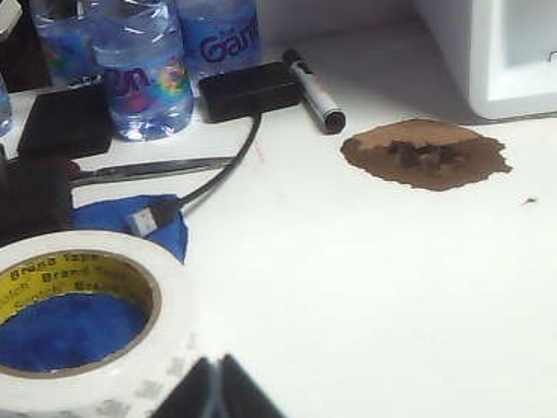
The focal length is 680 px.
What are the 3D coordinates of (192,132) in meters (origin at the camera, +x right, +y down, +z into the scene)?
(-0.066, -0.059, 0.518)

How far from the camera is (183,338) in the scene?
0.282 meters

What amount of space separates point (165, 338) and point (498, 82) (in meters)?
0.292

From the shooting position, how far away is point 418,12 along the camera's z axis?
2.078 feet

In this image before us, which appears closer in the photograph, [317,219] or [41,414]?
[41,414]

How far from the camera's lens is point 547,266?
0.346 m

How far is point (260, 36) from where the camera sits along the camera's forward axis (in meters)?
0.582

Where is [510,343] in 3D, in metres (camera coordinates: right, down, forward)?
(0.100, 0.058, 0.309)

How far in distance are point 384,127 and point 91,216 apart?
0.694ft

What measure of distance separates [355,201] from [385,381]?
13.8cm

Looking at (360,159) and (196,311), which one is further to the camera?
(360,159)

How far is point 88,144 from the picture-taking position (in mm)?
513

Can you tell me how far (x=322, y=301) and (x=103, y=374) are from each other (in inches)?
4.84

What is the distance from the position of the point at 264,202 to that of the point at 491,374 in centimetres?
17.6

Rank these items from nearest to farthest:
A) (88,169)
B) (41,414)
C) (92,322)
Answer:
(41,414)
(92,322)
(88,169)

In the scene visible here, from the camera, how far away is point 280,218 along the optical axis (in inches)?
16.11

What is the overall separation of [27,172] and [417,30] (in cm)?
37.3

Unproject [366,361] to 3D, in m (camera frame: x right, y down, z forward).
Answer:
(0.039, 0.068, 0.311)

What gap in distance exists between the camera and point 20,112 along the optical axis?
59.0cm

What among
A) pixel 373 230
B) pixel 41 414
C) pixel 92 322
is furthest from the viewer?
pixel 373 230

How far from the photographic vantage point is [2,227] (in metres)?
0.350

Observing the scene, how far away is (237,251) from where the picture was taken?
38.8 cm
